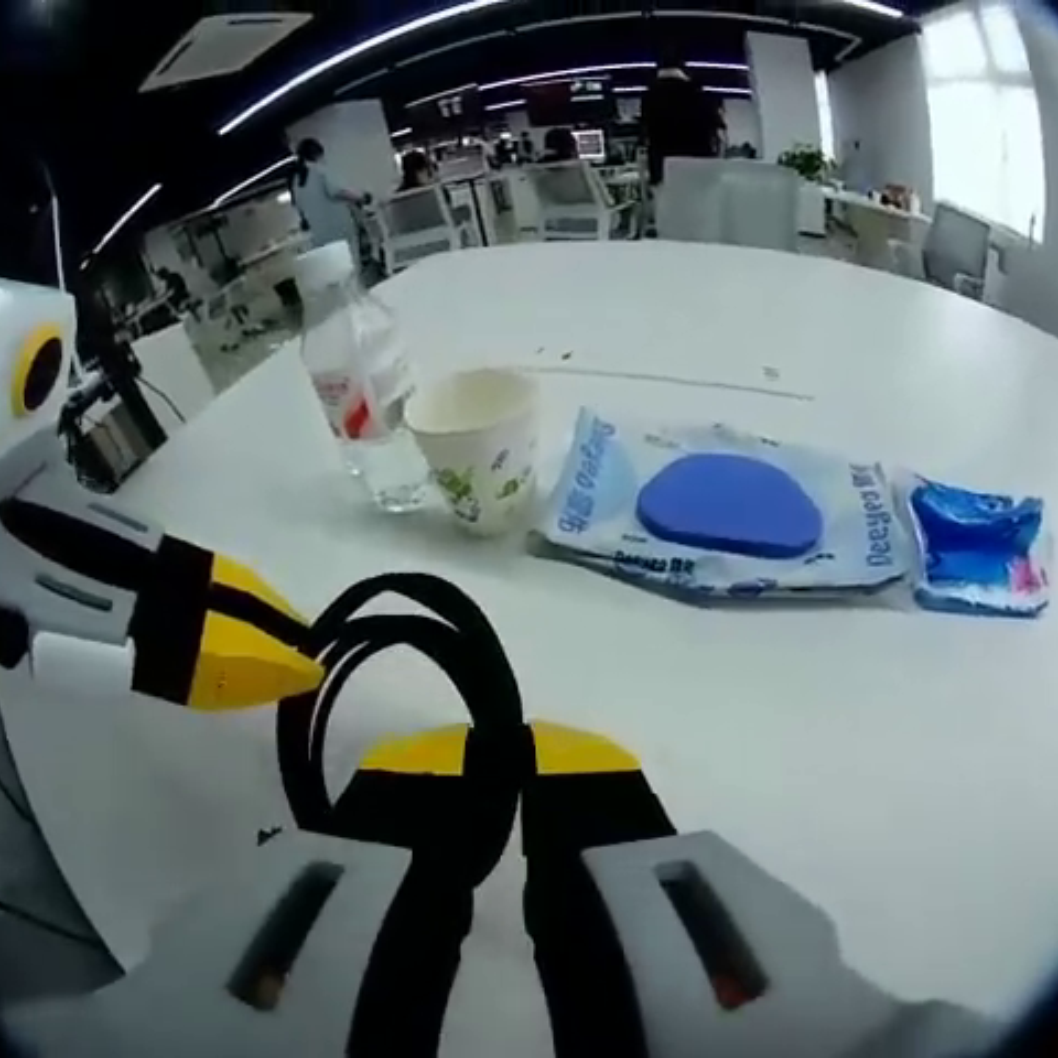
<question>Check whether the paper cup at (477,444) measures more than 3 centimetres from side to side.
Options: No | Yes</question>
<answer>Yes</answer>
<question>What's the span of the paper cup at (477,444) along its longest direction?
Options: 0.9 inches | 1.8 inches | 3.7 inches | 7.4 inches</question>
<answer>3.7 inches</answer>
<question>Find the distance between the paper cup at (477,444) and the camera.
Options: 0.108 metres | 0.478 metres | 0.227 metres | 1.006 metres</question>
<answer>0.227 metres</answer>
